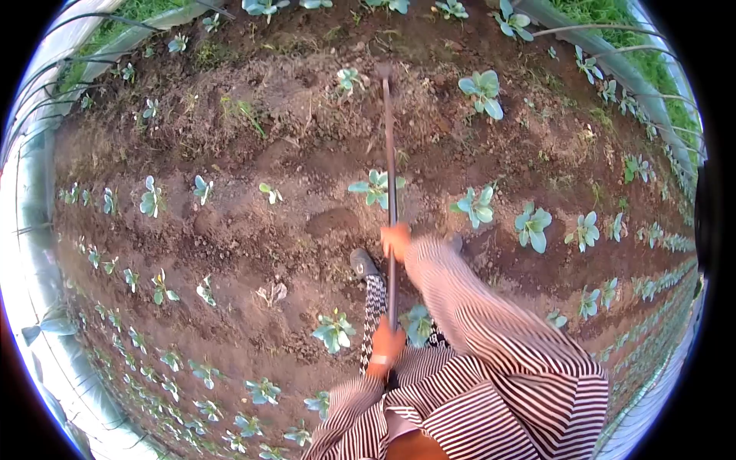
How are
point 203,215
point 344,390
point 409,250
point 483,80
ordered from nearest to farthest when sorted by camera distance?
point 344,390 < point 409,250 < point 483,80 < point 203,215

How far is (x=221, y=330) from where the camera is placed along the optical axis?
1254 millimetres

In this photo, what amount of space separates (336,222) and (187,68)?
142.9cm

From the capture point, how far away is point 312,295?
46.11 inches

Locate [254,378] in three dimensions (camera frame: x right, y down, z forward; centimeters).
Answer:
(-65.3, 103.5, 116.9)

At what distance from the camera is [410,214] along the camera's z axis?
1081 millimetres

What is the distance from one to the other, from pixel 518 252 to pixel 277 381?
164.0 cm

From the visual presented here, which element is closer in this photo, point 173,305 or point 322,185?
point 322,185

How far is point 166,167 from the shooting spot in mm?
1179

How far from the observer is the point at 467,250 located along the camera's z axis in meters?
1.097

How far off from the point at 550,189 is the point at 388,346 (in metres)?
1.304

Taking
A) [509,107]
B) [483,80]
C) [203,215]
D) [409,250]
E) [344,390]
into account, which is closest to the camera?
[344,390]

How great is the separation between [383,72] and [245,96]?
0.723 metres

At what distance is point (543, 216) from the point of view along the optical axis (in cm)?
88.5

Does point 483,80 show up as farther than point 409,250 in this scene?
Yes

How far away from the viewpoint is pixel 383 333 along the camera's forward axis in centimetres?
47.3

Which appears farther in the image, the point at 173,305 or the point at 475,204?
the point at 173,305

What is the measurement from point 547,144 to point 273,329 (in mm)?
1930

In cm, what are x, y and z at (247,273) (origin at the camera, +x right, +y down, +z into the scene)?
(-60.3, 30.5, 120.4)

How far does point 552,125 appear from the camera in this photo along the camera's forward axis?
35.72 inches

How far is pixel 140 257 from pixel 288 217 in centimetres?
133.2

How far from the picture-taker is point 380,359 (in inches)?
16.26

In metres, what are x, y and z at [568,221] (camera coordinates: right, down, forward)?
(1.246, 0.017, 0.947)
